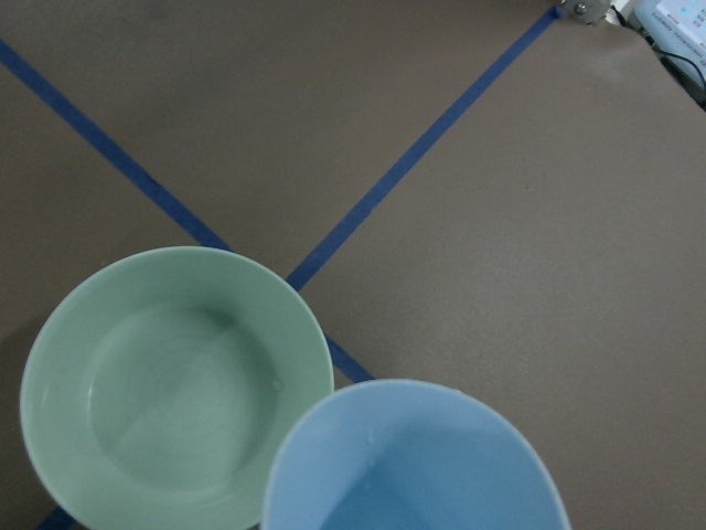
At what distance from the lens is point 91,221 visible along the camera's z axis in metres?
0.259

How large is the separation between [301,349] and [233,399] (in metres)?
0.044

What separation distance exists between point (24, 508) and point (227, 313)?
4.58 inches

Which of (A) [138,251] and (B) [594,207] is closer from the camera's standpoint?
(A) [138,251]

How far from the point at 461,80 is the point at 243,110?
16.5 centimetres

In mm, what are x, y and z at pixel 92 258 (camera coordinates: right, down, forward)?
(-130, -2, 253)

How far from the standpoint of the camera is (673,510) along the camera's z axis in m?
0.304

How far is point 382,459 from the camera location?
0.172 metres

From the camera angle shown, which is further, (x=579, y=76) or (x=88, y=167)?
(x=579, y=76)

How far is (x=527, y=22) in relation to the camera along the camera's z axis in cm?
41.8

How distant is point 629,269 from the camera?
1.178 feet

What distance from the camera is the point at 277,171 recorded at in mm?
301

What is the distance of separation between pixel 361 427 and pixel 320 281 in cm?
13.4

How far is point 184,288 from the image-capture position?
24.3 centimetres

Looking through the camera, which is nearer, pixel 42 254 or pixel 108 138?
pixel 42 254

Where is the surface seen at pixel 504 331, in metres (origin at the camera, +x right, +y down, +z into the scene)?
(0.093, 0.042, 0.311)

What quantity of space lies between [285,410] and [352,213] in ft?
0.402

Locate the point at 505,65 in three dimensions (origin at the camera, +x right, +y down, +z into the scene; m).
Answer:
(0.118, -0.152, 0.393)

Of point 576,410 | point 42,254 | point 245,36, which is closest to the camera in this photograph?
point 42,254

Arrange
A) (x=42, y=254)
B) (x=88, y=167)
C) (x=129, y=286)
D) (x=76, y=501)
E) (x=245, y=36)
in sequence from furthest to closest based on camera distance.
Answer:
(x=245, y=36) > (x=88, y=167) > (x=42, y=254) > (x=129, y=286) > (x=76, y=501)

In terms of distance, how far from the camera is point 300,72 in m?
0.331

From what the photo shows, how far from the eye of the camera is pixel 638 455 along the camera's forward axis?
31.0cm

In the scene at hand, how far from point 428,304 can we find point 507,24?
0.835 feet
